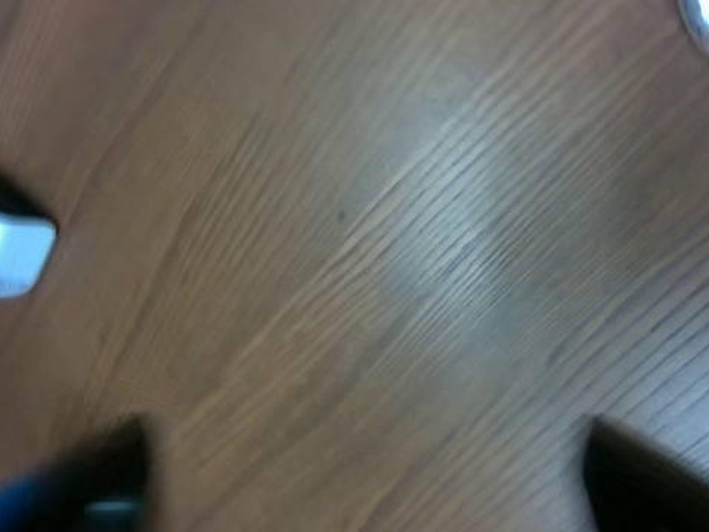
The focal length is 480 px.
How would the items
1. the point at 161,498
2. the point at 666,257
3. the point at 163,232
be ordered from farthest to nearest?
the point at 161,498 → the point at 163,232 → the point at 666,257

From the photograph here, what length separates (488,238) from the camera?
0.334 m

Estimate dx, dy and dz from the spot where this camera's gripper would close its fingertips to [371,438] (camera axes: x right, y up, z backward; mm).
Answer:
(12, -106, -296)

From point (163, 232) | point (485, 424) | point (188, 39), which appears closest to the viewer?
point (485, 424)

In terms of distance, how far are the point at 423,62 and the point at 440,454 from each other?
292mm

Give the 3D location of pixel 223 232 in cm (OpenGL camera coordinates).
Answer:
(-11.0, 2.8, -40.8)

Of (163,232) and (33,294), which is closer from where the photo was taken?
(163,232)

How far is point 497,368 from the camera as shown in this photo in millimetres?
346

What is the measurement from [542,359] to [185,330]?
1.000 feet

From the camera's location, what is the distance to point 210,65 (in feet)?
1.272

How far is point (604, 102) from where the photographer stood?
296mm

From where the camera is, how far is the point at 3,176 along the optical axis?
488 millimetres

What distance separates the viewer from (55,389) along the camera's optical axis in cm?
51.1

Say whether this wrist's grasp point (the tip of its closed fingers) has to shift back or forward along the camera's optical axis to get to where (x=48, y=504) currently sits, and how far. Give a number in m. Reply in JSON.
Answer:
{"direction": "back", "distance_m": 0.032}

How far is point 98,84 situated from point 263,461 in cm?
36.9

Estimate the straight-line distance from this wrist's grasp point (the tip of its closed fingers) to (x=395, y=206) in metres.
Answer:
0.272

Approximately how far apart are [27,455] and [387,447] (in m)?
0.433

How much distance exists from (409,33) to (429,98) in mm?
47

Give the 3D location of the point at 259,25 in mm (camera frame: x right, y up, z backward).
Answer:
(-73, 185, -368)

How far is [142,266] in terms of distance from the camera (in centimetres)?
44.4

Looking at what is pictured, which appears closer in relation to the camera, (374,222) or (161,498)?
(374,222)

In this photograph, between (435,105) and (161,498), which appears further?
(161,498)

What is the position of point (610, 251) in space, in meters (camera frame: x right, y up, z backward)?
(0.168, 0.009, -0.309)

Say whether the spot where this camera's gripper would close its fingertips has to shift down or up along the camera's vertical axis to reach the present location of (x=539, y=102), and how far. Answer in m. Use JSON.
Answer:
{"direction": "up", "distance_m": 0.141}

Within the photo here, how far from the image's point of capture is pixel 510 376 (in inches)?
13.53

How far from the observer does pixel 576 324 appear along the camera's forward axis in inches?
12.70

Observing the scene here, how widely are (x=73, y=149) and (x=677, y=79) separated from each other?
0.489m
